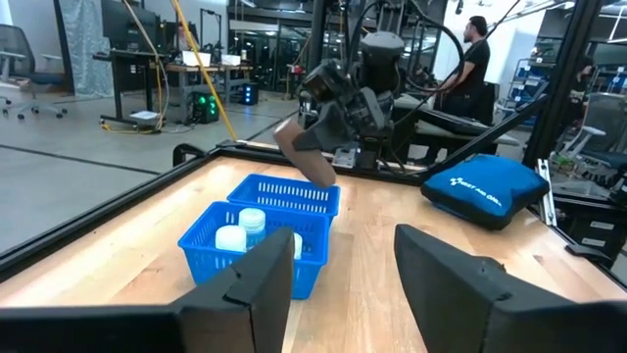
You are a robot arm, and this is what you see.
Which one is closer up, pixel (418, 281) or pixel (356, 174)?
It looks like pixel (418, 281) is nearer.
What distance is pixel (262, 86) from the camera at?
5.40 meters or so.
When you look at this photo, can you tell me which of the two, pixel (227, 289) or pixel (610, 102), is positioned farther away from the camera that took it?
I'd go with pixel (610, 102).
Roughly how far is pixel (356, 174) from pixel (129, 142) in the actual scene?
It comes to 3.49 meters.
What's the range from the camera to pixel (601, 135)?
3.04 meters or so.
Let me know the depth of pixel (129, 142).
That's 3.48 meters.
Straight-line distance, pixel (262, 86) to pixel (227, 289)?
5.65 meters
